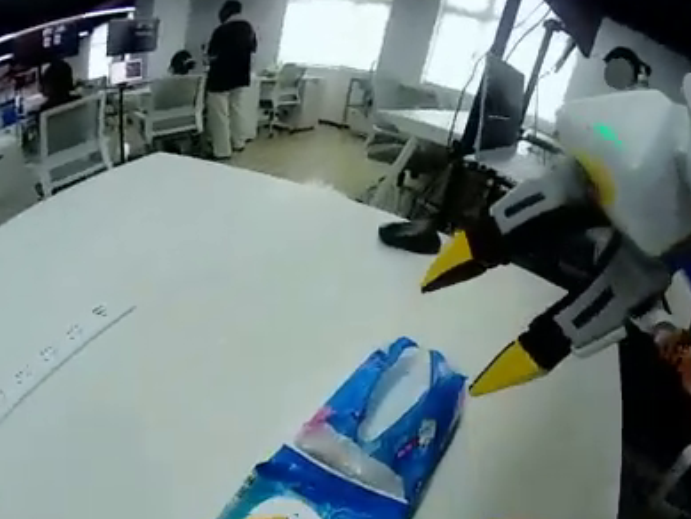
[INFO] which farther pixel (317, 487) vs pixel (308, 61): pixel (308, 61)
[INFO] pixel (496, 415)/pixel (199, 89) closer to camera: pixel (496, 415)
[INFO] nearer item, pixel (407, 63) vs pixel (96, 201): pixel (96, 201)
